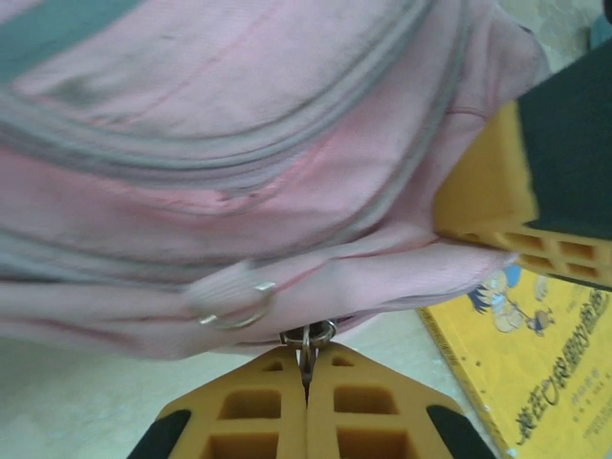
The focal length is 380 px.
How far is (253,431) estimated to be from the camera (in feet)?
0.194

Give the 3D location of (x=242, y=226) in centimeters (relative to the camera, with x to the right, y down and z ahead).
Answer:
(-1.5, -0.1, 9.1)

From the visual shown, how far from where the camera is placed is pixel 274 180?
0.094 meters

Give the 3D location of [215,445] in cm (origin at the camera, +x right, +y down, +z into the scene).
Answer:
(-1.4, 3.5, 6.0)

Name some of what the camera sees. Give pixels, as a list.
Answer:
- backpack (238, 143)

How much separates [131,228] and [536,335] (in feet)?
0.833

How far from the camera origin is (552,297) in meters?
0.248

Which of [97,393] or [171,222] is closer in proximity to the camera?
[171,222]

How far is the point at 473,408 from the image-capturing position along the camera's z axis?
225 mm

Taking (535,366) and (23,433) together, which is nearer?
(23,433)

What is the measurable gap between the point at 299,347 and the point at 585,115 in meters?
0.073

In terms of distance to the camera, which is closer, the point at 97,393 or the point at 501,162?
the point at 501,162

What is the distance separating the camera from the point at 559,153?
68 millimetres

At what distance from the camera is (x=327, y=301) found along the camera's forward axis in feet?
0.272

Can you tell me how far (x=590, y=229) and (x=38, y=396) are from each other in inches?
7.34

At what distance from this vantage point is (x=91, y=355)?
155 millimetres

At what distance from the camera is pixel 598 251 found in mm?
76

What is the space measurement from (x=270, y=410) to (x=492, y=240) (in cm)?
6.5
